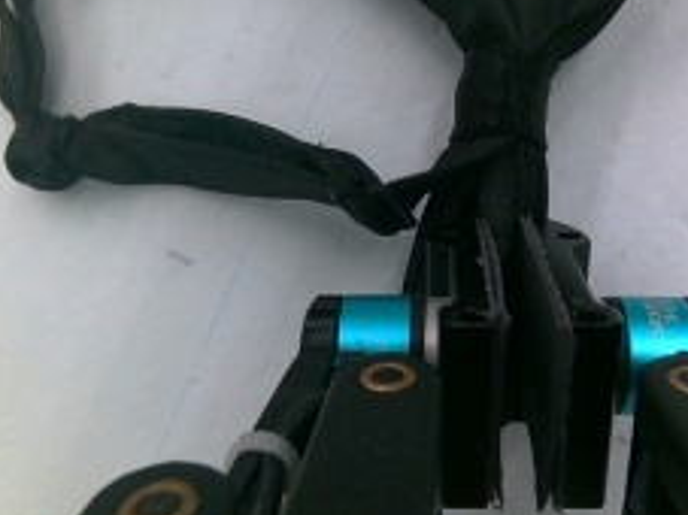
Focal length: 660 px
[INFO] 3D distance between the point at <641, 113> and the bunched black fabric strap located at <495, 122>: 3.8 cm.
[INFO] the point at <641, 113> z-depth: 11.3 cm.
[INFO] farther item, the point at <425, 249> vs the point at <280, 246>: The point at <280, 246>.
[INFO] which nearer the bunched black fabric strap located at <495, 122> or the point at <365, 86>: The bunched black fabric strap located at <495, 122>.
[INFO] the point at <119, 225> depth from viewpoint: 13.8 cm.
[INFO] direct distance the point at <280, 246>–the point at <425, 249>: 4.1 cm.
